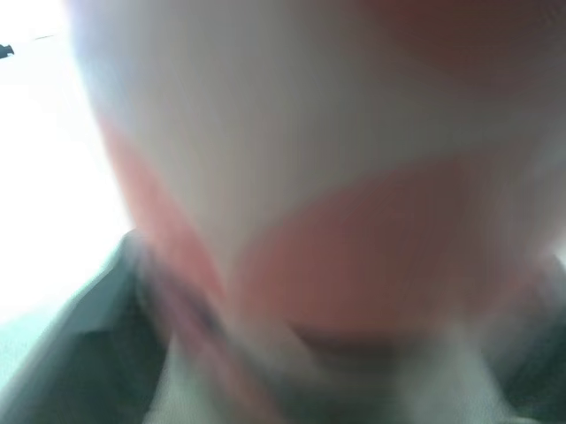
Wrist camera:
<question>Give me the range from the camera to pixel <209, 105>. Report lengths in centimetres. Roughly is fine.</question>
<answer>9 centimetres.</answer>
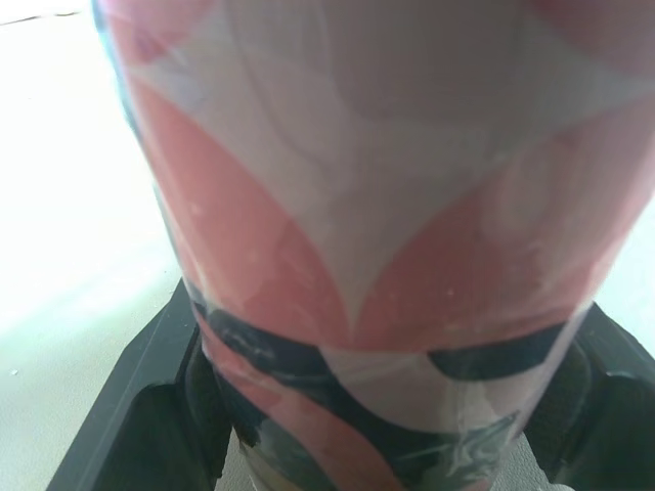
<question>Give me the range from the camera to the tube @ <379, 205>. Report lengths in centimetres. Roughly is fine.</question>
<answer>5 centimetres.</answer>
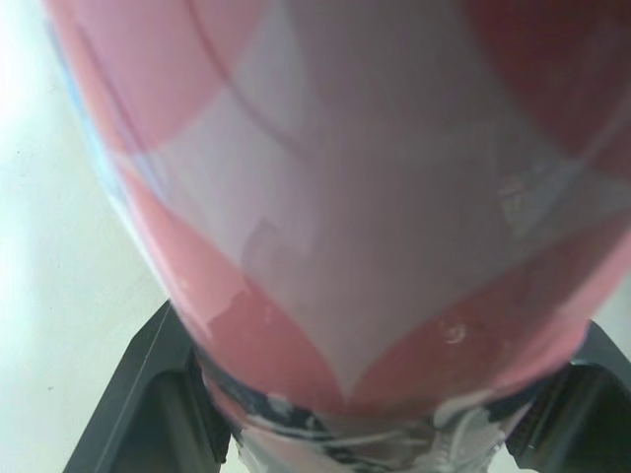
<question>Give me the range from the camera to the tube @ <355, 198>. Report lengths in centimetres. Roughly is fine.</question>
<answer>5 centimetres.</answer>
